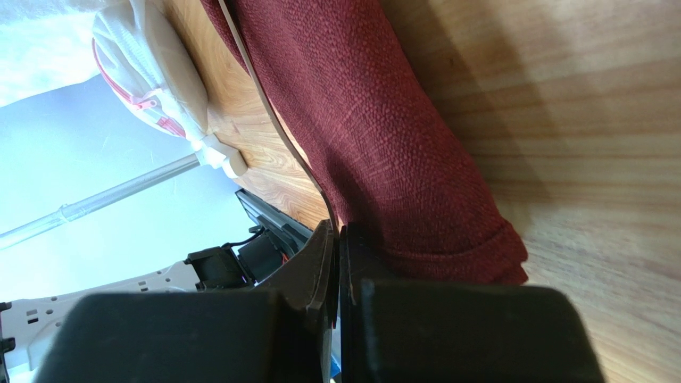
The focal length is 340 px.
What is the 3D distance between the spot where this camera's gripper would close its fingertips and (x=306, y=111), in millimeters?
51

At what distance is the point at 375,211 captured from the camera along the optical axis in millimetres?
120

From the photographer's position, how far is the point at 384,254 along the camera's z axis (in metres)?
0.121

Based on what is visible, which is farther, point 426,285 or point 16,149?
point 16,149

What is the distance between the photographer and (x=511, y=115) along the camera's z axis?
0.285ft

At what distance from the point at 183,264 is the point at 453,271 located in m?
0.459

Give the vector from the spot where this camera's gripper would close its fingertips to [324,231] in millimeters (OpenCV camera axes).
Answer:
(-4, -2, -20)

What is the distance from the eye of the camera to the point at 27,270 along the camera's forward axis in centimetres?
68.1

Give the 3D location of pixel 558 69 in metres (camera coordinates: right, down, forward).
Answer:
(0.047, -0.025, 0.071)

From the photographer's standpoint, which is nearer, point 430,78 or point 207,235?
point 430,78

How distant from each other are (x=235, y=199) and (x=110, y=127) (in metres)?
0.301

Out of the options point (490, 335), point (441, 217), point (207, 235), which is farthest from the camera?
point (207, 235)

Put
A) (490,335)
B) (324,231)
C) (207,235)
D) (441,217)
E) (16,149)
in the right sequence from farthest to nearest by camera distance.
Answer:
(207,235) > (16,149) > (324,231) > (441,217) > (490,335)

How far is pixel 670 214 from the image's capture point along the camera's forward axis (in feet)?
0.224

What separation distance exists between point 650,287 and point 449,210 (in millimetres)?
48

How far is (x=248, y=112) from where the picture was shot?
0.316 m

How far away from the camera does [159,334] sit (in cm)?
3.2

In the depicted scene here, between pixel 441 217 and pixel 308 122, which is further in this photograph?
pixel 308 122

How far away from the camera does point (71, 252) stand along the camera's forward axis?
2.327ft

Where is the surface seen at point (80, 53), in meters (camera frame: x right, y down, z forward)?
(-0.393, -0.210, 0.520)

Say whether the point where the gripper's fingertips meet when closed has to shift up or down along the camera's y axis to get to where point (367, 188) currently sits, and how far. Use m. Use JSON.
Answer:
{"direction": "up", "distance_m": 0.018}

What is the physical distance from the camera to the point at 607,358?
0.102 meters

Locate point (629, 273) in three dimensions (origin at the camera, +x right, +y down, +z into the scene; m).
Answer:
(0.071, 0.020, 0.082)

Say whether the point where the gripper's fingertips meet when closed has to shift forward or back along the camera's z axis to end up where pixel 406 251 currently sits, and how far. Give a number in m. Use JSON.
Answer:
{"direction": "back", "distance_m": 0.036}

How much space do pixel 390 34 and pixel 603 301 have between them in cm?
9.5

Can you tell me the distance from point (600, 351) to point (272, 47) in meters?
0.154
